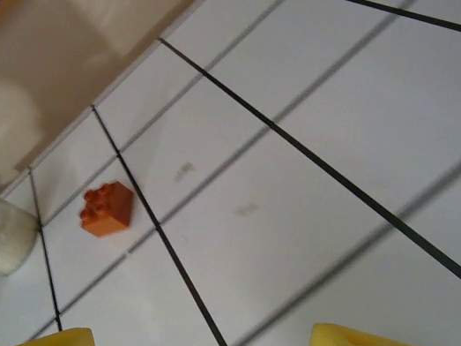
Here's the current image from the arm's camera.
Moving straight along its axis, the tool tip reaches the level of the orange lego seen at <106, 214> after 15 centimeters.
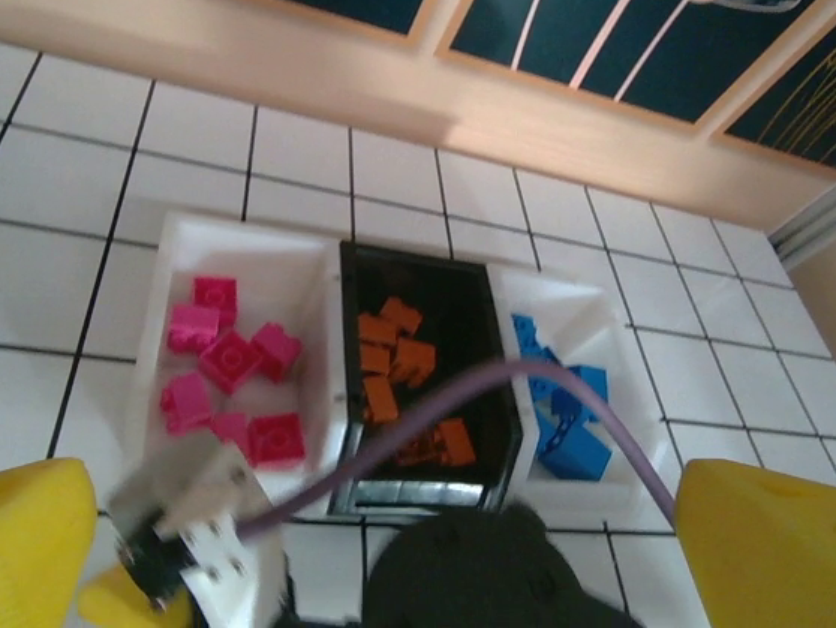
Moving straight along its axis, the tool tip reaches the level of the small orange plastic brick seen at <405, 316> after 33 centimeters.
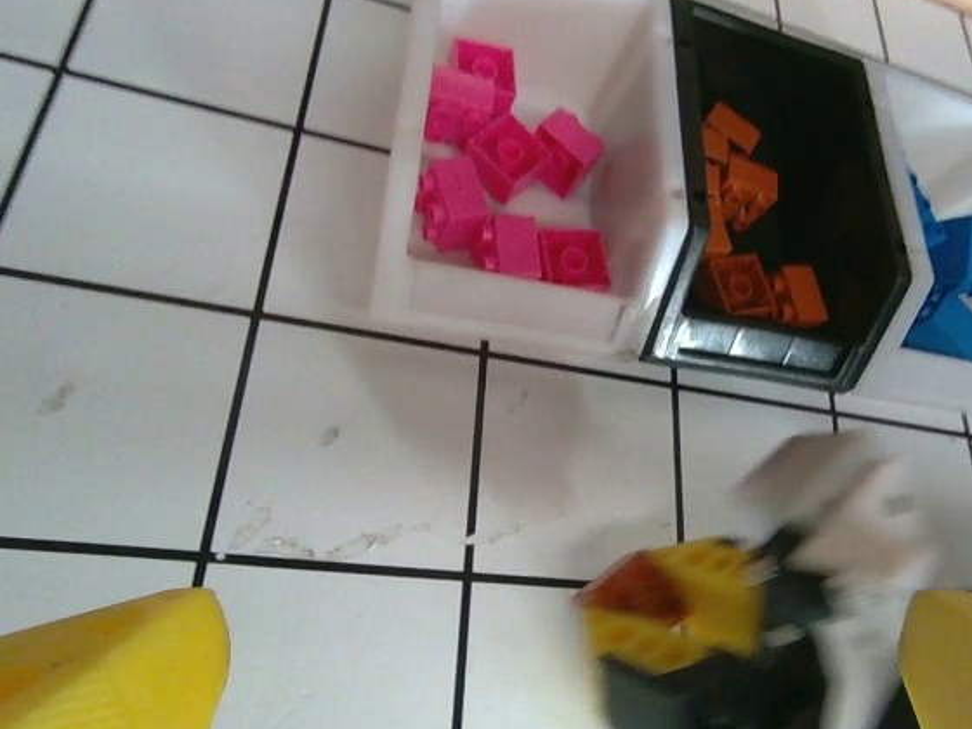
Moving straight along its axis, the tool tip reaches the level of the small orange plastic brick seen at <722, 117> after 34 centimeters.
